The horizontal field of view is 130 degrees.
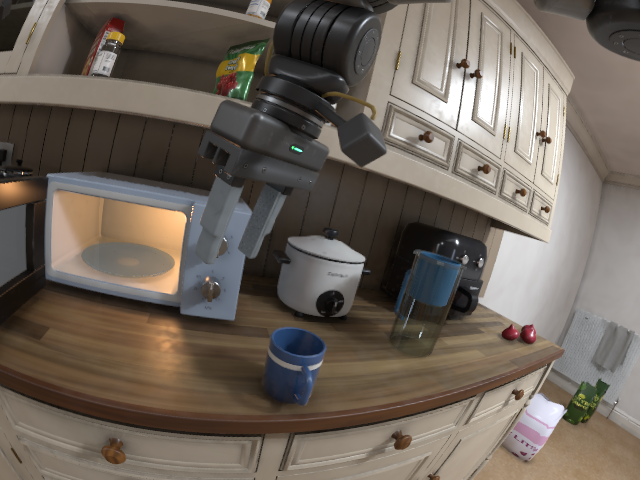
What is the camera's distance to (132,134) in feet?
2.115

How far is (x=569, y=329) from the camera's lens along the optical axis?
202.2cm

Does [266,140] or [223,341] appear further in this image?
[223,341]

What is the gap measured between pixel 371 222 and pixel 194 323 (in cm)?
67.3

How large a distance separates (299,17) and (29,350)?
53.4cm

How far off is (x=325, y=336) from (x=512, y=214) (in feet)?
2.293

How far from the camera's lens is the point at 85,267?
46.6 cm

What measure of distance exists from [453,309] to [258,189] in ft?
2.356

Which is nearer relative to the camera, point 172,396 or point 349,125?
point 349,125

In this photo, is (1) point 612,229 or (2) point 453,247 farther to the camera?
(1) point 612,229

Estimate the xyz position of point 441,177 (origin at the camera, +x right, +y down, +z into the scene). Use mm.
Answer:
(292, -150, 624)

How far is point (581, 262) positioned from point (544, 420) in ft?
5.803

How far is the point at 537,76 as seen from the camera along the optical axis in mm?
702

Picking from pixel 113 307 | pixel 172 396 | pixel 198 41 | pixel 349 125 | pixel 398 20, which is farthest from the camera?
pixel 198 41

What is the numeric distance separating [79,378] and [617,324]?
3.416 meters

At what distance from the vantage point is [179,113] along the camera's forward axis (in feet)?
1.346

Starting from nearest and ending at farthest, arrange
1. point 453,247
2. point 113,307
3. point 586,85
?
point 113,307
point 453,247
point 586,85

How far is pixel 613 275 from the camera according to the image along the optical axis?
1.703m

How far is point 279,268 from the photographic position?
35.23 inches

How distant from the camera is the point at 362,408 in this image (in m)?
0.381

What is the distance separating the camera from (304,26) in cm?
17.2

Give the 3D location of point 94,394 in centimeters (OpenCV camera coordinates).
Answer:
(-28.7, 19.6, 23.8)

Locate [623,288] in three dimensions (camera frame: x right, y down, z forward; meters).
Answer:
(2.971, 0.475, 1.569)
